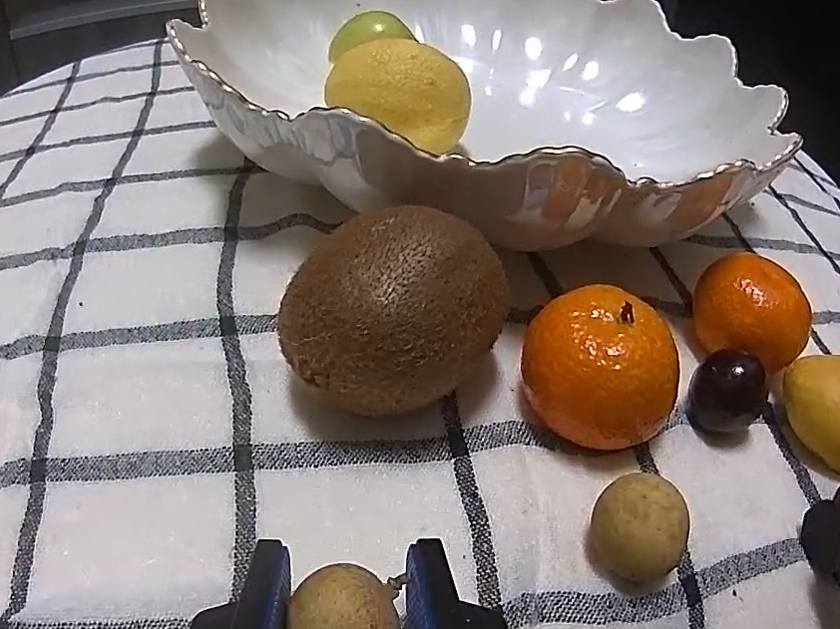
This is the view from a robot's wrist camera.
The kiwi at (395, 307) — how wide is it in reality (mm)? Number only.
60
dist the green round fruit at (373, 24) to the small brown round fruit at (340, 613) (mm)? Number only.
270
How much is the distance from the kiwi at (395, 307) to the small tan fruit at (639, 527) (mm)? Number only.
79
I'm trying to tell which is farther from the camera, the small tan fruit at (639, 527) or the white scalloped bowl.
white scalloped bowl
